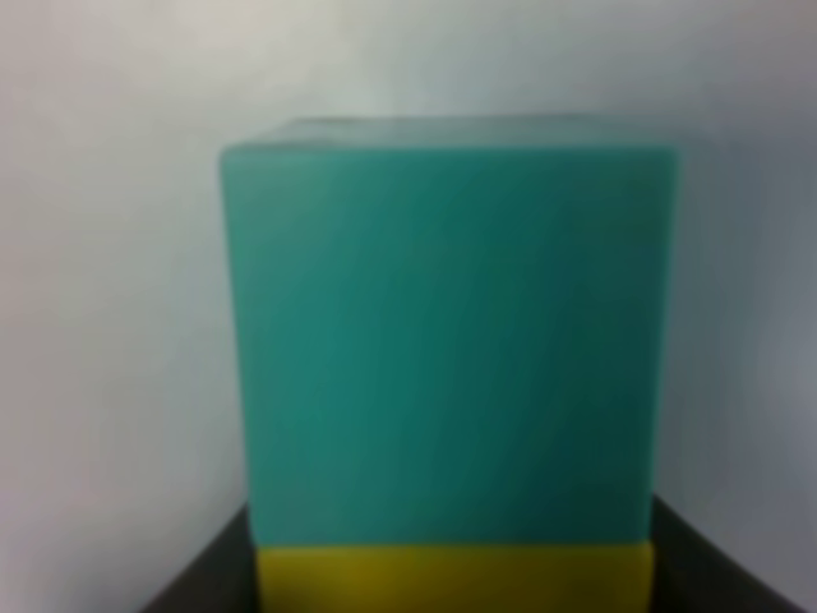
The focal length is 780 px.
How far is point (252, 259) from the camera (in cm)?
7.8
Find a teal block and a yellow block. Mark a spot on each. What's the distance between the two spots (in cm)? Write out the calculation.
Teal block: pixel (447, 332), depth ≈ 8.1 cm
Yellow block: pixel (453, 579), depth ≈ 9.2 cm
Gap in the image plane ≈ 2.9 cm
Depth gap = 9.2 - 8.1 = 1.1 cm
Distance = √(gap in the image plane² + depth gap²) = √(2.9² + 1.1²) = 3.1 cm
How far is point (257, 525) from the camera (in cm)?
9.0
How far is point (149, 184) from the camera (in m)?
0.103
